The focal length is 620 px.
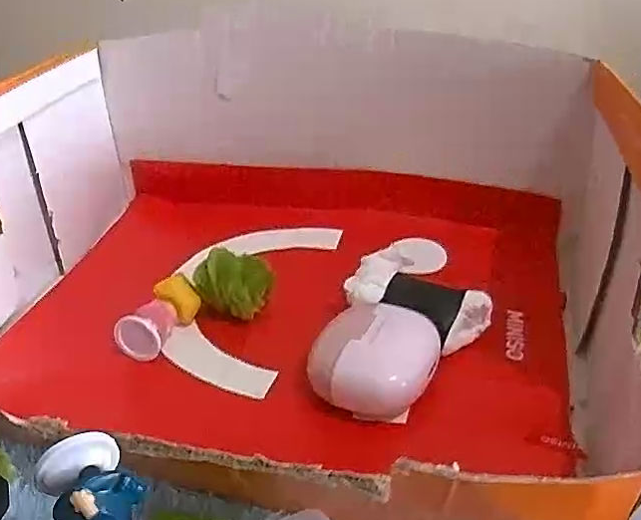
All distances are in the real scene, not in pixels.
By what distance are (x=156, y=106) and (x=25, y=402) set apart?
0.642 feet

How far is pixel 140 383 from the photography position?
23.6 centimetres

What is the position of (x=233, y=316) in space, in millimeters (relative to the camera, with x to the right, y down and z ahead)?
(-39, 25, 276)

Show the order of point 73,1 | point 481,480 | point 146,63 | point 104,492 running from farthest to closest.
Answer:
point 73,1
point 146,63
point 481,480
point 104,492

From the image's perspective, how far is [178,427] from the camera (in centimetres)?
21.4

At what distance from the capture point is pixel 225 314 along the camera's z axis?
0.278 meters

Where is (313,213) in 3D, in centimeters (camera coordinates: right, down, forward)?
(-0.3, -2.6, 35.4)

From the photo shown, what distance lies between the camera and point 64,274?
0.317m

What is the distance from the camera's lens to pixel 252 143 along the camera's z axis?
34.9cm

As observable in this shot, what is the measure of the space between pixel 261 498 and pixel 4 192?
195 millimetres

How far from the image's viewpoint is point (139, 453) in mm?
155

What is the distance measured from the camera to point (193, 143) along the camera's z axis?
356 millimetres

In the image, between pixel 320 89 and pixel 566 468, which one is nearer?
pixel 566 468

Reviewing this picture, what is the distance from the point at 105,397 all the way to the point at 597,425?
0.190 meters

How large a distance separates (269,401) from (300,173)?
15.8 cm

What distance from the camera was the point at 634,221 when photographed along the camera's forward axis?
0.685ft

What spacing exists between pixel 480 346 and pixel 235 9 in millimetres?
1245

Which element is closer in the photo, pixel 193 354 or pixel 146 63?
pixel 193 354

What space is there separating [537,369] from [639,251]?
6.9 centimetres

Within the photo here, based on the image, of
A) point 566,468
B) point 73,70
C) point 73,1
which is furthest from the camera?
point 73,1

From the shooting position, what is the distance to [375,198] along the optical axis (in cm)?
34.4

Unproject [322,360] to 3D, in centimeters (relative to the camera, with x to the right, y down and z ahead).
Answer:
(0.1, 3.6, 22.1)

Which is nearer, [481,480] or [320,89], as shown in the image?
[481,480]
